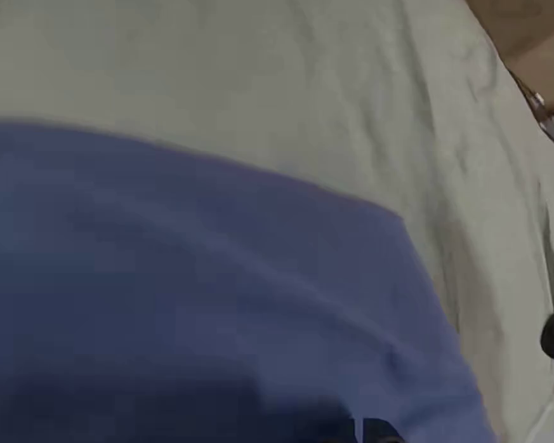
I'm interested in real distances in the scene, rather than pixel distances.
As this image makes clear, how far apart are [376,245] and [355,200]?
0.028 metres

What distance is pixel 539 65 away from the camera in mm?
629

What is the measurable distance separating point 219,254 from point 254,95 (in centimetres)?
9.2

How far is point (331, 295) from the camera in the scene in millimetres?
146

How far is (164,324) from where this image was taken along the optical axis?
0.378 ft

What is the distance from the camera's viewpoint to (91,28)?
0.149 m

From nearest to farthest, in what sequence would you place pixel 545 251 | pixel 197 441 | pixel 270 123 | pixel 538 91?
1. pixel 197 441
2. pixel 270 123
3. pixel 545 251
4. pixel 538 91

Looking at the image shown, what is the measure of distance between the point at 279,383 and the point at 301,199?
8.3cm

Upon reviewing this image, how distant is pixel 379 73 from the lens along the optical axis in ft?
0.868

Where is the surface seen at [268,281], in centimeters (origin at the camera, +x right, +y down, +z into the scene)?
(-0.3, 2.3, 13.9)

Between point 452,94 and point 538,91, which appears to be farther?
point 538,91

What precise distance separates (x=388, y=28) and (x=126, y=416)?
364 mm

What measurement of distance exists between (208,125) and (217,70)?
38 mm

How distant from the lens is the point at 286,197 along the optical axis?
16.4cm

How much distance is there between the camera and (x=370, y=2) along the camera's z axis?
323 mm

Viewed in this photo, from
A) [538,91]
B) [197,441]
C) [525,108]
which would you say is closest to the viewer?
[197,441]

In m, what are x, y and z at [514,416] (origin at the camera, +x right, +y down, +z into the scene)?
(0.169, 0.141, 0.196)

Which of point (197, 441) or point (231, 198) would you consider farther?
point (231, 198)

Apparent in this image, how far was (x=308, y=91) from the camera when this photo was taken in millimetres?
207

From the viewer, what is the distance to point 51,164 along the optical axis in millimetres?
118

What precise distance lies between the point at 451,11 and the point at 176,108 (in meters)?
0.593

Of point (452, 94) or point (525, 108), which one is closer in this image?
point (452, 94)

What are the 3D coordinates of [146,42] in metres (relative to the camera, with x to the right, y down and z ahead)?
(-0.067, -0.088, 0.162)
